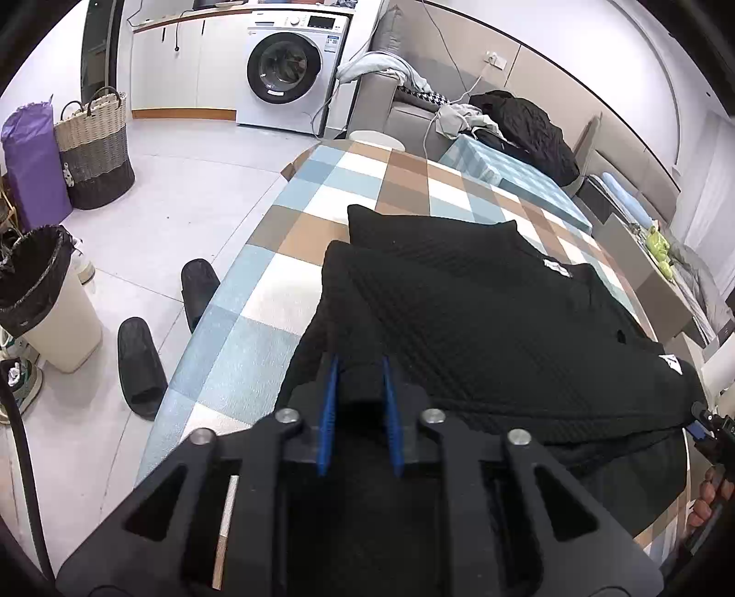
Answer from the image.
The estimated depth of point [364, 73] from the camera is 1177 millimetres.
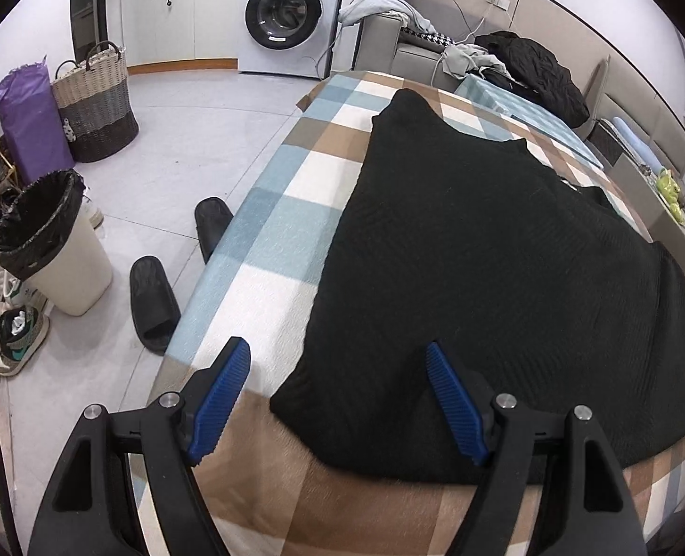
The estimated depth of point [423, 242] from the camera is 183 millimetres.
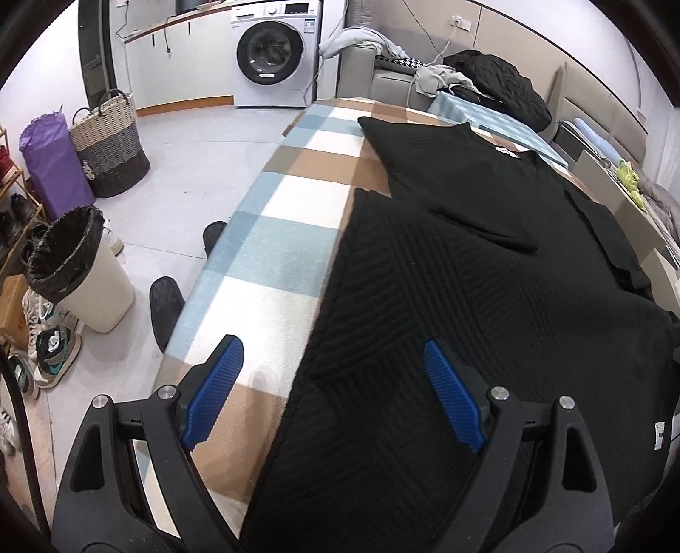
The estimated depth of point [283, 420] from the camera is 120 millimetres.
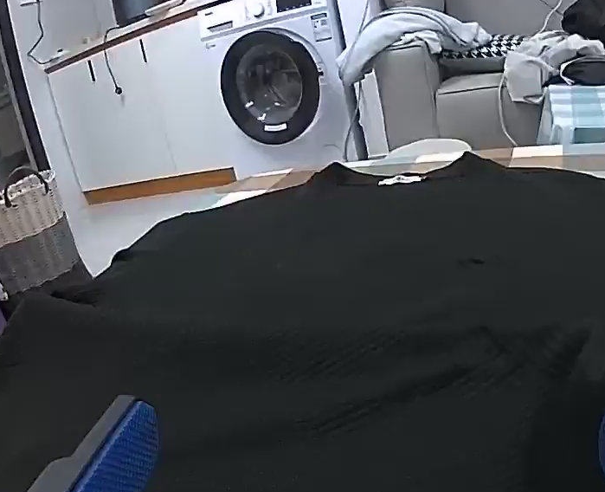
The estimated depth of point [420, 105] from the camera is 1844 millimetres.
